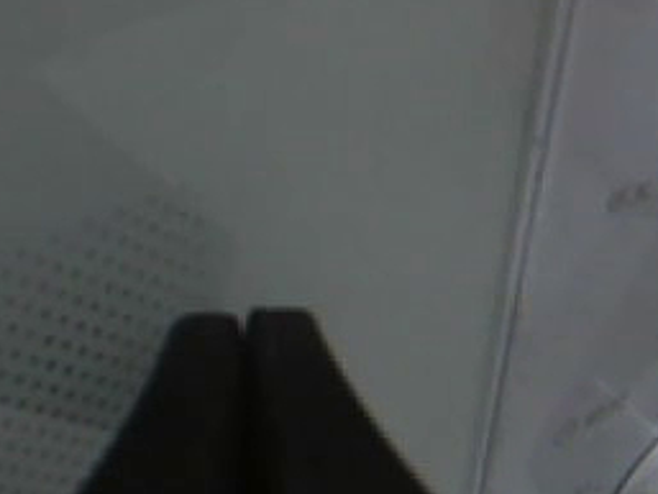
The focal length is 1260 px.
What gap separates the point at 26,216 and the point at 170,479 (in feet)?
0.094

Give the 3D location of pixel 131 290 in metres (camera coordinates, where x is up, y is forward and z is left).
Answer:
(-0.004, 0.118, 0.018)

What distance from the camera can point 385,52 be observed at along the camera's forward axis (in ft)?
0.400

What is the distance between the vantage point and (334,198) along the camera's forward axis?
12.9 centimetres

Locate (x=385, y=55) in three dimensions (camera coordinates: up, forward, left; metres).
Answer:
(0.019, 0.122, -0.006)

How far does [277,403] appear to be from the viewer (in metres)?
0.100

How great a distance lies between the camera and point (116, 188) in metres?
0.110

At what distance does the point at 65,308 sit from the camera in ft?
0.374

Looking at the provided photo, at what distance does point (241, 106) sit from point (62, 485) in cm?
4.2

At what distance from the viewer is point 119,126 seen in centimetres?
10.6

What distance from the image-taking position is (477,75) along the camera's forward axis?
13.2 centimetres

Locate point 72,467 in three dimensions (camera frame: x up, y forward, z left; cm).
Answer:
(-2.2, 12.6, 2.5)

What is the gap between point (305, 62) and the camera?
116mm

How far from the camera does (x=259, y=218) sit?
0.406ft
